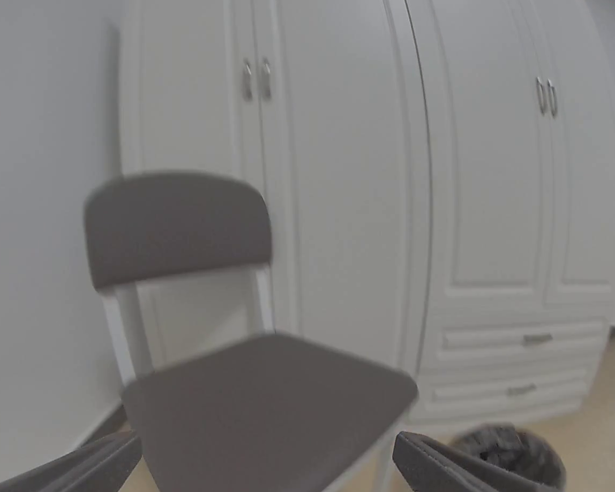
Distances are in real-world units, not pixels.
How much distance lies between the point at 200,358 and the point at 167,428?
7.98 inches

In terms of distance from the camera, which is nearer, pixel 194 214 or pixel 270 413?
pixel 270 413

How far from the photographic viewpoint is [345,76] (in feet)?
2.115

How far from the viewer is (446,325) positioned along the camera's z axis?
0.702 metres

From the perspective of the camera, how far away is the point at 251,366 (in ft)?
1.479

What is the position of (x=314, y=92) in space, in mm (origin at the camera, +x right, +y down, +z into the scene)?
(25, -373, 649)

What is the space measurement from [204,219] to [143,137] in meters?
0.364

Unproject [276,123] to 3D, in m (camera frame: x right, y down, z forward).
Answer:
(-0.069, -0.296, 0.656)

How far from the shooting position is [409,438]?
0.079 metres

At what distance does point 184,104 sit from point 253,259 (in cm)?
44.7

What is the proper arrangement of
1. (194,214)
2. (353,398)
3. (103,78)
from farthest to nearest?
1. (103,78)
2. (194,214)
3. (353,398)

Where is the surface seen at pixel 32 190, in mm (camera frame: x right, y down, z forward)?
(-682, -180, 505)

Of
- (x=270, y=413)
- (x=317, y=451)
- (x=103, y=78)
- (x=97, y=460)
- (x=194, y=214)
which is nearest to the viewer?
(x=97, y=460)

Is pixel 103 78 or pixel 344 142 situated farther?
pixel 103 78

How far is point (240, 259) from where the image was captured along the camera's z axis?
1.899 feet

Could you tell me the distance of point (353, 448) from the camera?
0.862ft

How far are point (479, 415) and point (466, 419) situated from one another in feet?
0.162

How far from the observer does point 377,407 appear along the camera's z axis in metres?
0.334

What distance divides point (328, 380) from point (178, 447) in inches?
9.74

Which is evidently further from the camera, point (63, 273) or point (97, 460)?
point (63, 273)

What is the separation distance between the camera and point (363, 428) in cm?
29.3

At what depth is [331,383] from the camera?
1.306 ft

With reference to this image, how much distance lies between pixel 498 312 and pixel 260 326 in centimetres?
65.8
